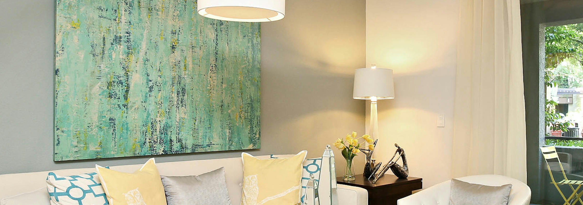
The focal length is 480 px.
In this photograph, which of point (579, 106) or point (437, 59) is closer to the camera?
point (579, 106)

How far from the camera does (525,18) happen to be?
3.62 m

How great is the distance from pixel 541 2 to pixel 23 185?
11.8 ft

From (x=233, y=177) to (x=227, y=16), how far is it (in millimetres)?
1372

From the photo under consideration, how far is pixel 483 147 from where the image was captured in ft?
11.9

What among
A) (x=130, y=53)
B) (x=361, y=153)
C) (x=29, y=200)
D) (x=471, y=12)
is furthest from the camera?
(x=361, y=153)

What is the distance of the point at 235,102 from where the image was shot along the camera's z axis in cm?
364

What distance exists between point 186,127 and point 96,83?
64cm

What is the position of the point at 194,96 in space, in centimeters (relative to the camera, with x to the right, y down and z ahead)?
(-65, -4, 342)

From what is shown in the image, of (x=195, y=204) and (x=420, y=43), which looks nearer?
(x=195, y=204)

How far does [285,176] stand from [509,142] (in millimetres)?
1691

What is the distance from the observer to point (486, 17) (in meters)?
3.64

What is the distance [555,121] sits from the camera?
3.44m

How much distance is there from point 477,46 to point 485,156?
87 centimetres

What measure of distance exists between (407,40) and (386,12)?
388mm

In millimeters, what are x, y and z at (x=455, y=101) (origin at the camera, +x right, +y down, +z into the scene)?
(1340, -12, 3827)

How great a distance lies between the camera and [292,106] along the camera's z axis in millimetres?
4089

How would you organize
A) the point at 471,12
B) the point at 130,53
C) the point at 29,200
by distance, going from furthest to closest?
the point at 471,12 → the point at 130,53 → the point at 29,200

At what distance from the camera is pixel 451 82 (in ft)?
13.0

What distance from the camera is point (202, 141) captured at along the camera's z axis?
3.46m

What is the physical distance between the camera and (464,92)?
378 centimetres

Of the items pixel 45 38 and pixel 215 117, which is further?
pixel 215 117

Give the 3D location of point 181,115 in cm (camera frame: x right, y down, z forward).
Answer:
(-73, 9, 335)
